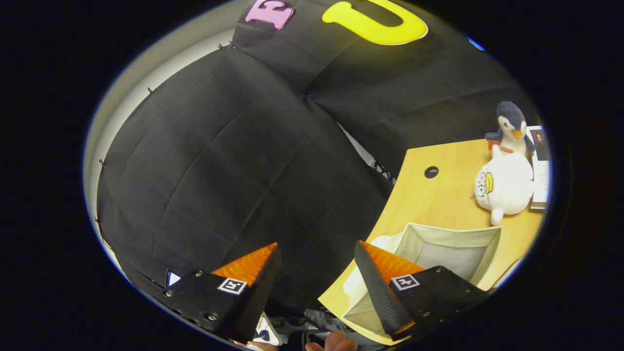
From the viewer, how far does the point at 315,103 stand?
34.83 inches

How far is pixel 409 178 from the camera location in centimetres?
56.5

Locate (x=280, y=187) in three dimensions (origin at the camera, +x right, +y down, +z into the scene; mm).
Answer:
(-194, 34, 834)

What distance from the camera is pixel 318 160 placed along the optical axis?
909 mm

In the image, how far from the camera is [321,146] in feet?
2.986

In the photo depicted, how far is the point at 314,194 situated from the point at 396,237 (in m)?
0.551

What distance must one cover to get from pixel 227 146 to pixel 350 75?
28.36 inches

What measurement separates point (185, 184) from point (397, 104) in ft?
3.574

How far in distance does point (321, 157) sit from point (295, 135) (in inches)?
8.07

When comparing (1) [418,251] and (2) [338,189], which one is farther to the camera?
(2) [338,189]

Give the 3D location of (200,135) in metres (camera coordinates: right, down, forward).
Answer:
(-0.615, -0.283, 0.652)

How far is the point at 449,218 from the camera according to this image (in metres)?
0.324

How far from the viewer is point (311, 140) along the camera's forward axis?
89.2cm

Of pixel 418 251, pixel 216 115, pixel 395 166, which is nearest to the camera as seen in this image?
pixel 418 251

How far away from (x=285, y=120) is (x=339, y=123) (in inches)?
13.13

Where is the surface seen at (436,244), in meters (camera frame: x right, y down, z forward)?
(0.307, 0.185, 0.295)

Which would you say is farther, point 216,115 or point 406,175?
point 216,115

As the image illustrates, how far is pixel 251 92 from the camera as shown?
29.55 inches

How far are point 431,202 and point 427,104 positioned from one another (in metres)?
0.429

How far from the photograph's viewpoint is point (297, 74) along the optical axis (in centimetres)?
72.2

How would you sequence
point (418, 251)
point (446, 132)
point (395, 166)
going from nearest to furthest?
point (418, 251) → point (446, 132) → point (395, 166)

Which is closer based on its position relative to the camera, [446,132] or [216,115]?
[446,132]

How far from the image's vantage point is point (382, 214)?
0.560 meters
